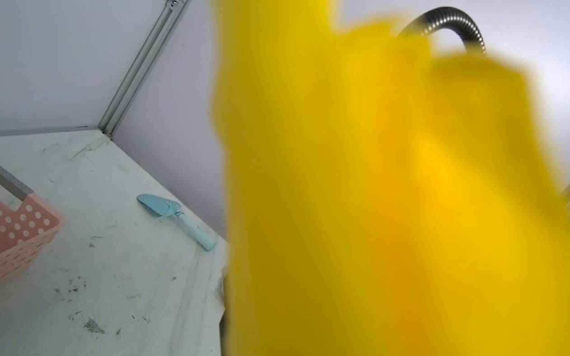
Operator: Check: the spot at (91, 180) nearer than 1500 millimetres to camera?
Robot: Yes.
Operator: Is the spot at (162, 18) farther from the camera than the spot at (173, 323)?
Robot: Yes.
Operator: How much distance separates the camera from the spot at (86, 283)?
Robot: 522 millimetres.
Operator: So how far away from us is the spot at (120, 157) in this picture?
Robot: 809 millimetres.
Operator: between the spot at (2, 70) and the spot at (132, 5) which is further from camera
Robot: The spot at (132, 5).
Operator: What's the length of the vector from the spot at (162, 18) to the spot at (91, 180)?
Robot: 390 millimetres.
